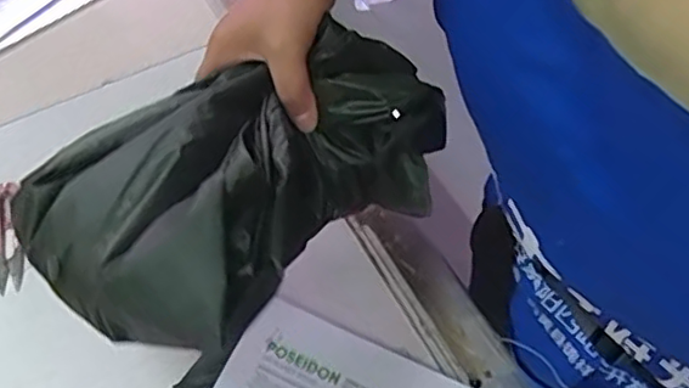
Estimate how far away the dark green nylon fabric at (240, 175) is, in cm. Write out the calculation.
Edge pixels: (60, 298), (415, 66)
Real span ~ 25.7 cm
Span in the image = sqrt((415 - 60)**2 + (298 - 66)**2) = 424 px
Focal length ~ 700 px
Distance = focal length * real span / span in the image = 700 * 25.7 / 424 = 42.4 cm
